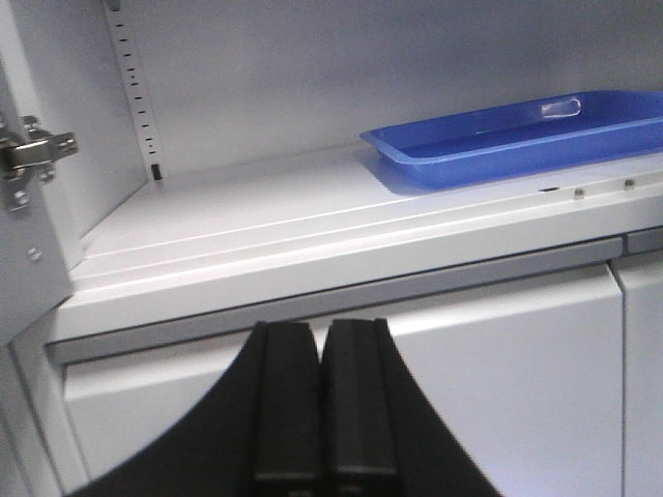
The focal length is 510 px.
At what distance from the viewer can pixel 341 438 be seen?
0.075m

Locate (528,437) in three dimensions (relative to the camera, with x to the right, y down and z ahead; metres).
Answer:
(0.170, 0.174, 0.424)

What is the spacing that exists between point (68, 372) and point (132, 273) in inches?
3.26

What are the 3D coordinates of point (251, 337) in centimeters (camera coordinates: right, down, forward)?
(-1.5, 2.3, 10.7)

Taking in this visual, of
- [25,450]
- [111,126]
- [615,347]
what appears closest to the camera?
[25,450]

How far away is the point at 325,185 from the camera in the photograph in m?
0.554

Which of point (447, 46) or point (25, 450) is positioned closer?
point (25, 450)

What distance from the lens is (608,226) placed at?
386mm

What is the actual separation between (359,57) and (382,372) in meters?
0.728

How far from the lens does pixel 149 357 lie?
383 mm

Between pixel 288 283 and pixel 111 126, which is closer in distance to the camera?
pixel 288 283

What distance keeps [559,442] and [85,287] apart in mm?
399

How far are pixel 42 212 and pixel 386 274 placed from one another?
0.242 metres

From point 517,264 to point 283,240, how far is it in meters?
0.179

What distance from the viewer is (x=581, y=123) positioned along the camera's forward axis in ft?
2.077

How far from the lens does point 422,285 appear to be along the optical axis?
15.16 inches

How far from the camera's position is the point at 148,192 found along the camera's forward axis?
68.7 centimetres

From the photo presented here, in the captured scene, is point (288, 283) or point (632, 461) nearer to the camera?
point (288, 283)

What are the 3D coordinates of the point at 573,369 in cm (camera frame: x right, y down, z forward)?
(20.1, 11.4, 41.3)

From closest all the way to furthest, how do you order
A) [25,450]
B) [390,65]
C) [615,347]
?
[25,450], [615,347], [390,65]

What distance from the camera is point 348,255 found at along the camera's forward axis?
37.2 centimetres

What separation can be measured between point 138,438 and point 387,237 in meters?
0.242

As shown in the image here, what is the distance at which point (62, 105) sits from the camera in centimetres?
48.7
